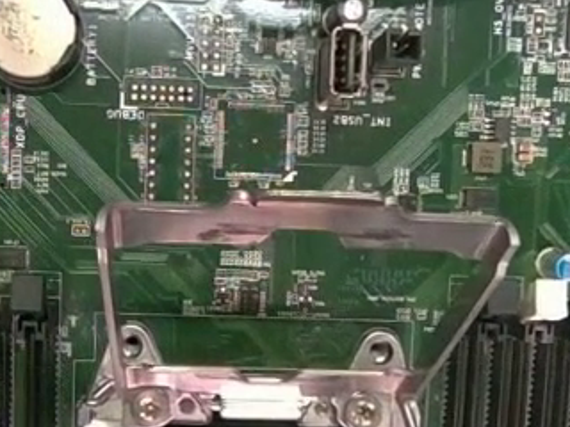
Q: depth from camera for the surface at [16, 80]
Round it.
A: roughly 6 inches
Q: What's the distance to the surface at [113, 347] from the camera position? Round it.
A: roughly 6 inches
Q: how far between the surface at [113, 347] and the surface at [72, 4]
Round it.
A: roughly 3 inches
Q: Tell me the distance from the viewpoint to the surface at [161, 175]. Round it.
A: roughly 6 inches
Q: Camera distance of the surface at [333, 104]? Round it.
A: roughly 6 inches
Q: depth from camera for the surface at [72, 4]
Round it.
A: roughly 6 inches
